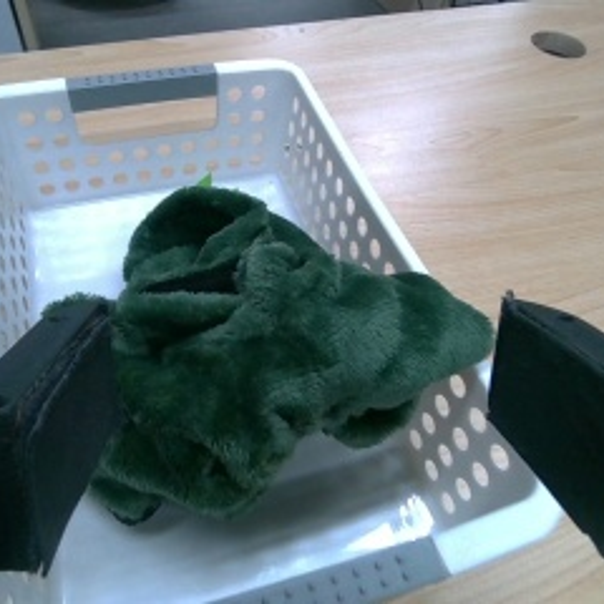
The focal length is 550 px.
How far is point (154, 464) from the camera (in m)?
0.173
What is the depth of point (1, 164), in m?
0.278
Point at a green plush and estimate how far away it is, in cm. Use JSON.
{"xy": [278, 346], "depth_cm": 16.3}
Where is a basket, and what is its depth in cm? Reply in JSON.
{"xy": [386, 517], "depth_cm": 22.5}
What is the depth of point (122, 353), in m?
0.185
